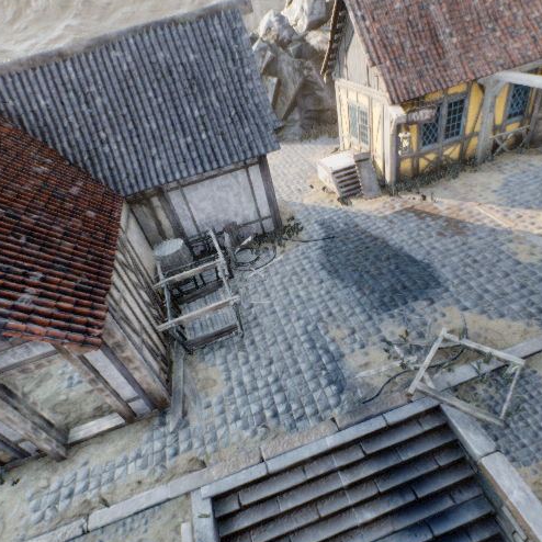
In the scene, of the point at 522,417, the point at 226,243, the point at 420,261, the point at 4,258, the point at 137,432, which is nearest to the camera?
the point at 4,258

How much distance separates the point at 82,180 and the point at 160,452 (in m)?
6.43

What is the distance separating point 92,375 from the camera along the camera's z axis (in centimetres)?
629

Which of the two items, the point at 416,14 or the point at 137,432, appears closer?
the point at 137,432

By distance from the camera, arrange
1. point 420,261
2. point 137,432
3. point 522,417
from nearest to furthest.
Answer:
point 522,417 < point 137,432 < point 420,261

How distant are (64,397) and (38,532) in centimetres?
289

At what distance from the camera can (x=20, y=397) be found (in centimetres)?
633

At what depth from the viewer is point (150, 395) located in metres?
7.04

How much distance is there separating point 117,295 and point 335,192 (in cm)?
903

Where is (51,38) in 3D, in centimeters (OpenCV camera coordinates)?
(-2778, -2925, 4734)

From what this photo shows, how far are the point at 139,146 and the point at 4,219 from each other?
4.13 m

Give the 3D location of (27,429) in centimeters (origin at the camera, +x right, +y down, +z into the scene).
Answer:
(-431, 283, 626)

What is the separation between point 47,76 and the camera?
30.6ft

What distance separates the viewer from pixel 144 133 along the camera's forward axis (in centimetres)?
933

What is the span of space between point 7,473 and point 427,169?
47.1 ft

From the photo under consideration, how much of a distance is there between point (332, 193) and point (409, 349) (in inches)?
304

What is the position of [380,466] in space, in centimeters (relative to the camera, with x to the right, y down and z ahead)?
(190, 342, 586)

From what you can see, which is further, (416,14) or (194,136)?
(416,14)

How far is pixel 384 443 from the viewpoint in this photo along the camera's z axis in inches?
235

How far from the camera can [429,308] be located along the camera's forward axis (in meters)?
7.91

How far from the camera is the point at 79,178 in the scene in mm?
8653

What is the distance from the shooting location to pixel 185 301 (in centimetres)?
974
